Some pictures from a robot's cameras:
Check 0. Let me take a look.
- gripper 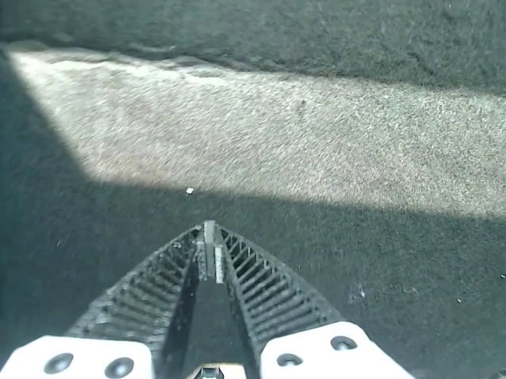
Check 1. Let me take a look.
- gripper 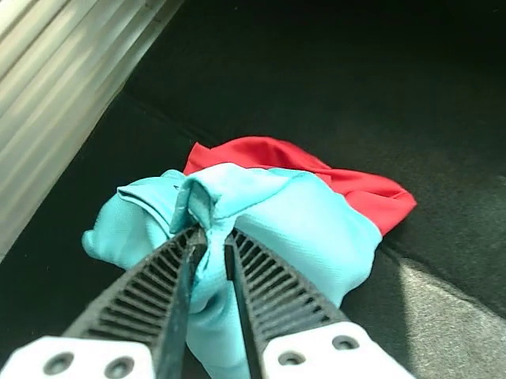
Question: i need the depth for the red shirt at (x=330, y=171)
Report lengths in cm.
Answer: 29.7 centimeters

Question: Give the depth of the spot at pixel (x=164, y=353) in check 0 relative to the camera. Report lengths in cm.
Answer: 8.2 centimeters

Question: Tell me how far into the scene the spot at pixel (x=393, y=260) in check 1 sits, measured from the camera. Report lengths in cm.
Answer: 29.1 centimeters

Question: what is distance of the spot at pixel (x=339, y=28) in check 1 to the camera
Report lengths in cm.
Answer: 36.6 centimeters

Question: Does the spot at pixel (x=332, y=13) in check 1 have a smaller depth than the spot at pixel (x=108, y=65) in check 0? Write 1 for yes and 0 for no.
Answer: 0

